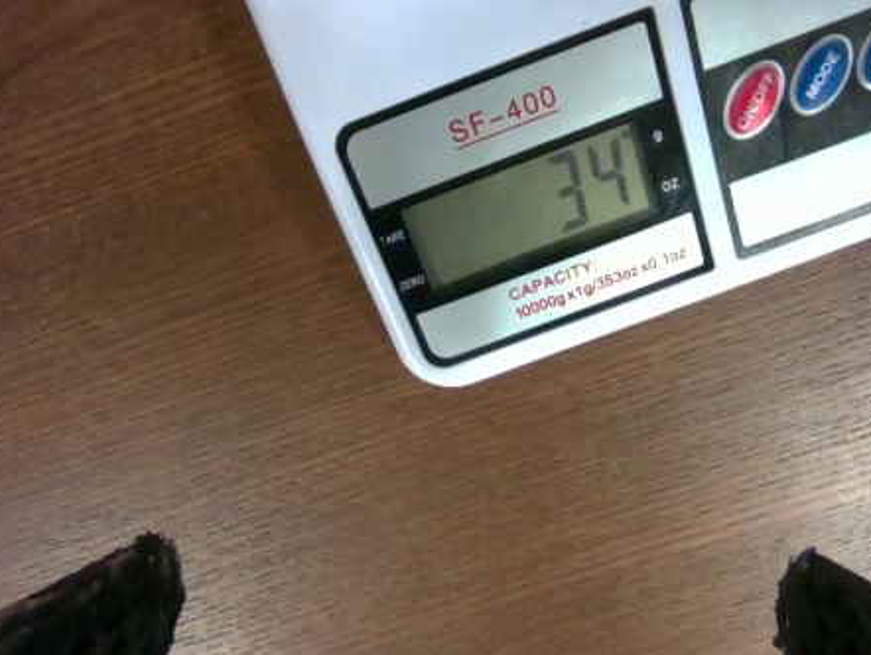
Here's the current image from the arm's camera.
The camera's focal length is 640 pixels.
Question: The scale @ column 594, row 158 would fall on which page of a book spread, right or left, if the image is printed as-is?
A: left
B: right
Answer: B

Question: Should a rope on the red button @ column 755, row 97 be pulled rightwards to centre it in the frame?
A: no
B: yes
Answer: A

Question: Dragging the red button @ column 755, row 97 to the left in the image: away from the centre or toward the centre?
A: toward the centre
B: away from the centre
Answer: A

